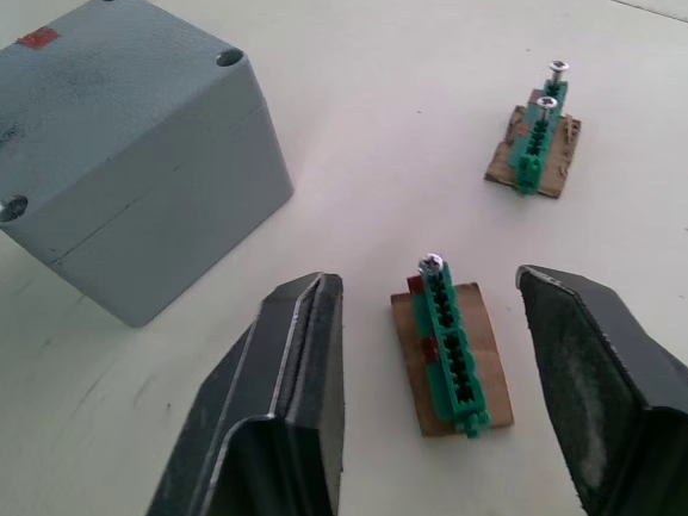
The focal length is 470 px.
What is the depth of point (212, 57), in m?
0.130
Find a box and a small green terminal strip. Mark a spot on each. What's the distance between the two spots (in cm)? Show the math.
Box: pixel (130, 169), depth ≈ 11.9 cm
Small green terminal strip: pixel (452, 354), depth ≈ 12.1 cm
Gap across the image ≈ 9.6 cm
Depth gap = 12.1 − 11.9 = 0.2 cm
Straight-line distance = √(gap across the image² + depth gap²) = √(9.6² + 0.2²) = 9.6 cm
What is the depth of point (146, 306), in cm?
14.7
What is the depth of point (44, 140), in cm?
12.0
